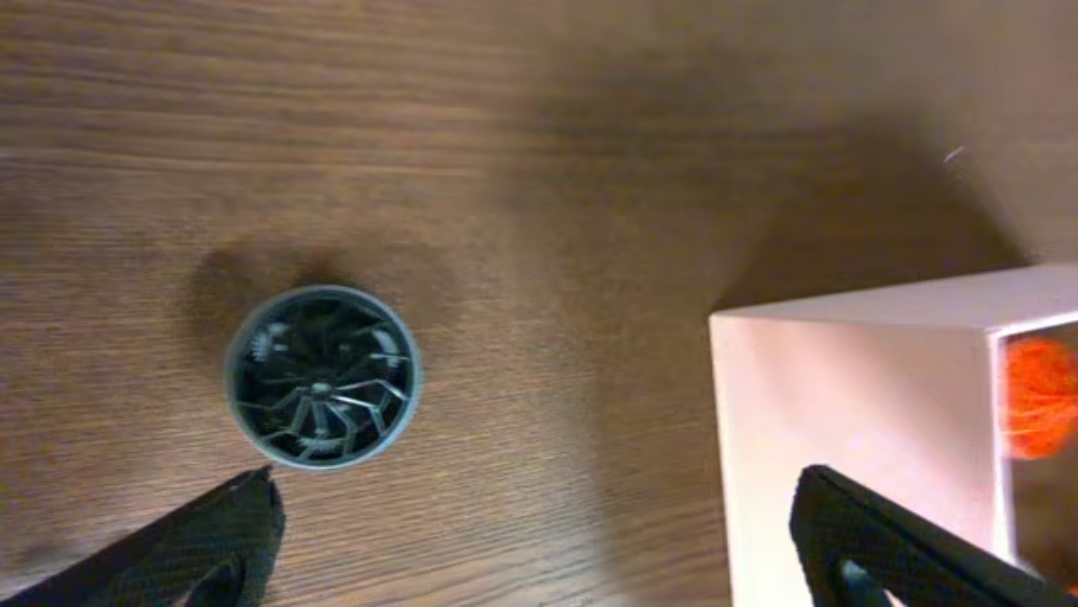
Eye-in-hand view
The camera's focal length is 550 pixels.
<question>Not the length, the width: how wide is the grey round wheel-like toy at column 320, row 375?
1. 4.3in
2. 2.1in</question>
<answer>2</answer>
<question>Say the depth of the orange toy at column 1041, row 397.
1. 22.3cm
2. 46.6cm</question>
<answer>1</answer>
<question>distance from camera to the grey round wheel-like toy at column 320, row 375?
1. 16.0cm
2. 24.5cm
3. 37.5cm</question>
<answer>1</answer>
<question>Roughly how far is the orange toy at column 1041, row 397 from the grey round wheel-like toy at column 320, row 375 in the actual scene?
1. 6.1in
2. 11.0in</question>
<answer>2</answer>
